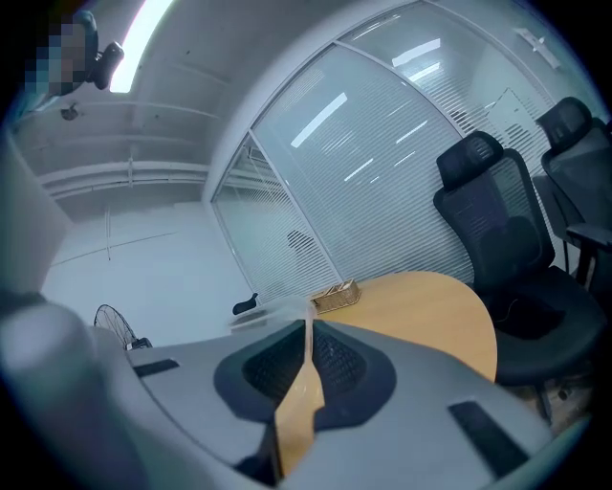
- Between the surface at x=288, y=270 and the basket at pixel x=333, y=297, what's the distance? (Unit: millimeters) No need to be exact. Answer in JSON.
- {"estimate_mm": 640}
- Give me the range from the camera to the surface at x=190, y=206. (Unit: millimeters) No need to be exact. Answer in JSON.
- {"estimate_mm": 1805}
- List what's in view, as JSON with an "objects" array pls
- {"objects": ["gripper", "wooden table", "small woven-looking container", "black office chairs", "glass partition", "blinds", "fan", "ceiling light", "white wall"]}
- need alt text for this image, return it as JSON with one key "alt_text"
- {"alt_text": "Fisheye wrist-camera view of an office with a gripper in the foreground, a wooden table, black mesh chairs and a glass partition with blinds"}
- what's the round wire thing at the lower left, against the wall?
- It looks like a fan with a round wire guard.
- Is the camera closer to the surface at x=288, y=270 than to the surface at x=303, y=188? Answer in JSON.
- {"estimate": false}
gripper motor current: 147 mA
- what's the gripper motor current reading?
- The gripper motor current is 147 mA.
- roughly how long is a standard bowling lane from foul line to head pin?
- About 18.3 m (60 ft)
- By how much does the camera's distance to the basket at pixel x=333, y=297 exceed its distance to the surface at x=424, y=283? (Unit: millimeters) No need to be exact. Answer in JSON.
- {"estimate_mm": 267}
